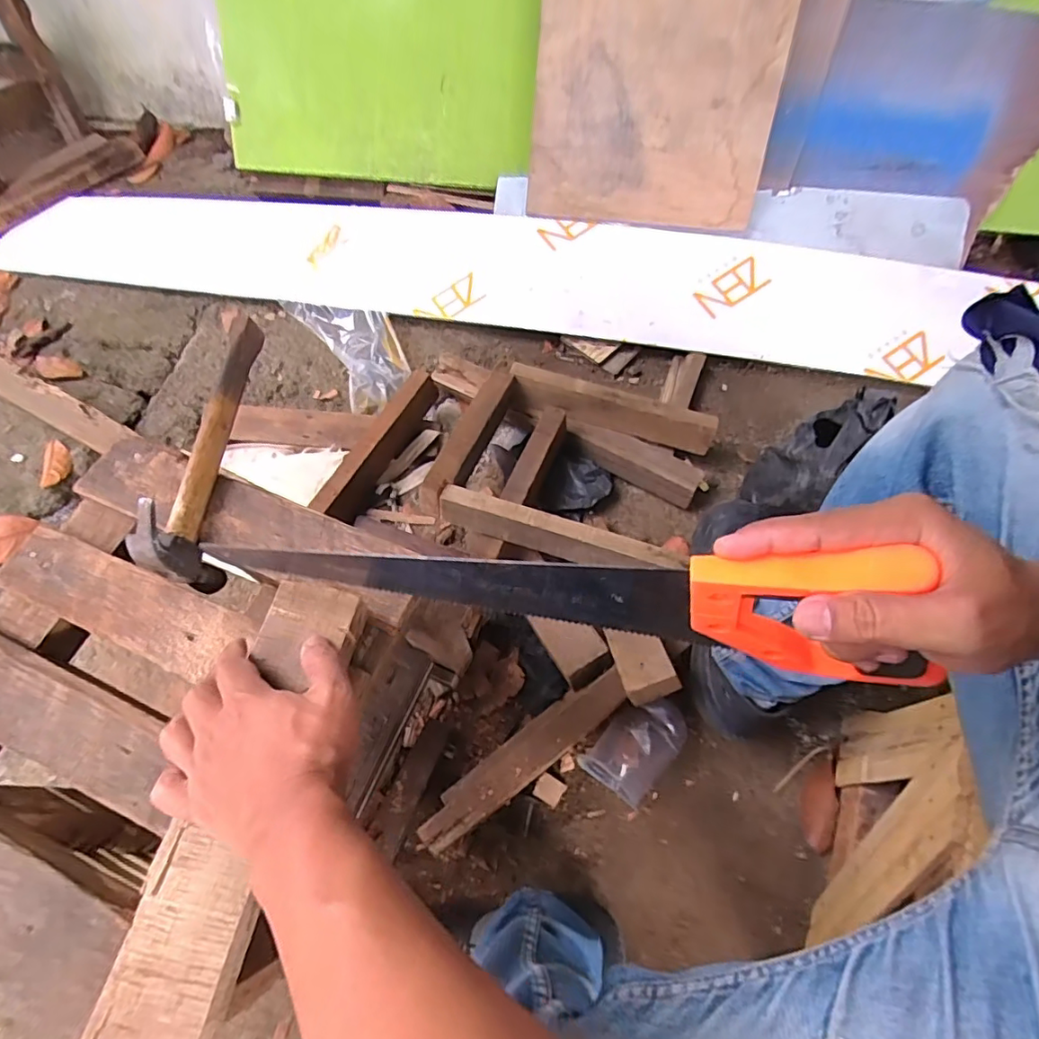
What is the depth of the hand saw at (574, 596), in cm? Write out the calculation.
Edges: (203, 554), (937, 559)
Actual size parallel to the image plane ≈ 42.5 cm
Size in pixels = √((937 − 203)² + (559 − 554)²) = 734 px
Focal length ≈ 550 px
Depth = focal length × actual size / size in pixels = 550 × 42.5 / 734 = 31.8 cm
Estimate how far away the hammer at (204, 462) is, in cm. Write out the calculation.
Edges: (248, 318), (203, 593)
Actual size parallel to the image plane ≈ 23.7 cm
Size in pixels = √((248 − 203)² + (593 − 318)²) = 279 px
Depth = focal length × actual size / size in pixels = 550 × 23.7 / 279 = 46.7 cm
